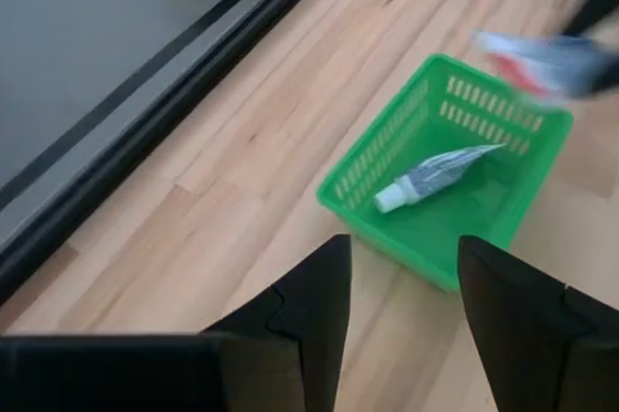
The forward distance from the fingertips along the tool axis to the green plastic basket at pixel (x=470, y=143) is 232 mm.
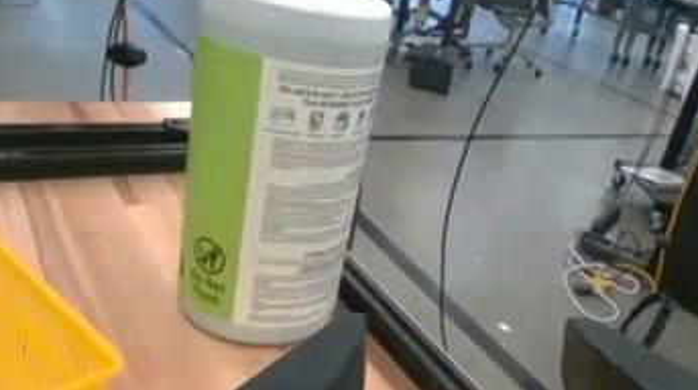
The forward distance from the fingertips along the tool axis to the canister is 252 mm.
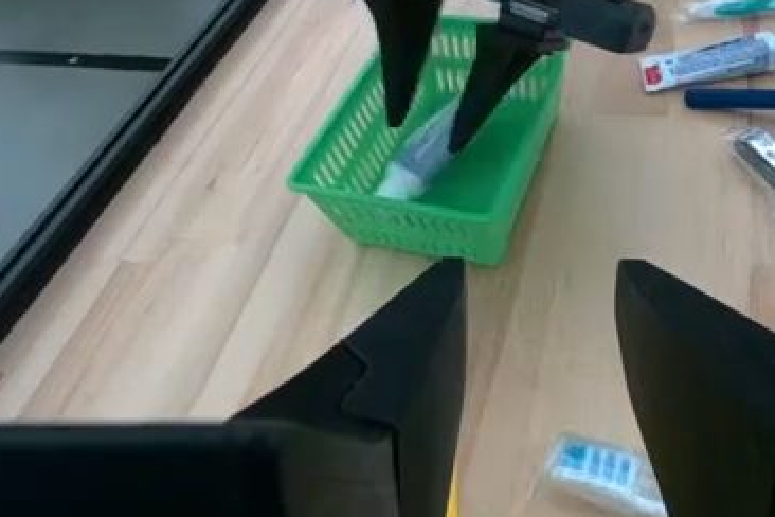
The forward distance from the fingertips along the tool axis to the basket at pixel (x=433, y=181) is 277 mm.
